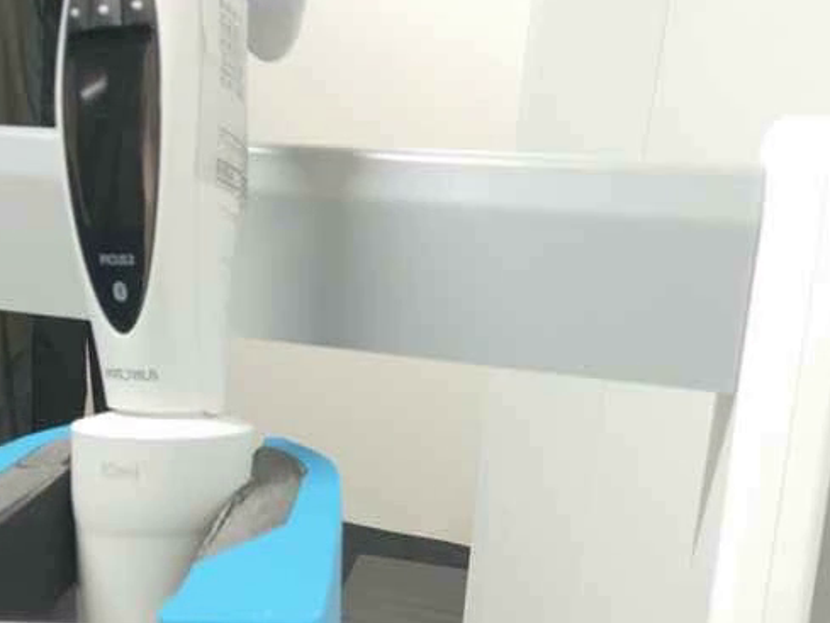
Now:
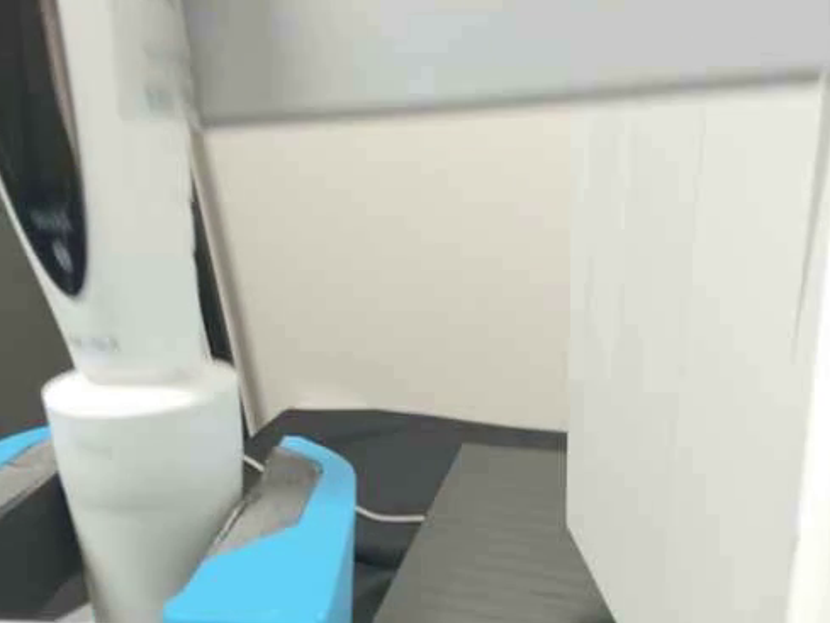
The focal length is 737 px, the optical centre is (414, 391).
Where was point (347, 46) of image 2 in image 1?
[400, 305]
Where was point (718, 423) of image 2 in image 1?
[613, 574]
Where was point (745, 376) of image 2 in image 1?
[638, 540]
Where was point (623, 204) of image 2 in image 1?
[543, 374]
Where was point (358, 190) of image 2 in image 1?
hidden
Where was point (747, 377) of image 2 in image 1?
[639, 542]
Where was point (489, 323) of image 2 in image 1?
[391, 430]
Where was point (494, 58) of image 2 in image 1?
[507, 336]
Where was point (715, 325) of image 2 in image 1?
[616, 493]
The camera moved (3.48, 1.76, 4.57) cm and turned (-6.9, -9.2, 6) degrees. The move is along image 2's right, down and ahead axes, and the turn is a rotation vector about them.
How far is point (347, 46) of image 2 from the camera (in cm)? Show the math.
Same point in image 1: (400, 305)
Lens distortion: small
With the camera's turn undone = (400, 305) rotated by (6.9, 9.2, -6) degrees = (506, 208)
Parallax in y = 208 - 46 = 162 px
Pixels from centre = 208 - 391 = -183 px
Depth = (focal length * move down - pixels from centre * move ahead) / parallax = (737 * 1.76 - (-183) * 4.57) / 162 = (1297.12 - (-836.31)) / 162 = 2133.43 / 162 = 13.2 cm
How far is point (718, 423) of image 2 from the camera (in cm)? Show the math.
Same point in image 1: (613, 574)
Lens distortion: small
With the camera's turn undone = (613, 574) rotated by (6.9, 9.2, -6) degrees = (756, 461)
Parallax in x = 756 - 718 = 38 px
Pixels from centre = 756 - 414 = 342 px
Depth = (focal length * move right - pixels from centre * move ahead) / parallax = (737 * 3.48 - 342 * 4.57) / 38 = (2564.76 - 1562.94) / 38 = 1001.82 / 38 = 26.4 cm
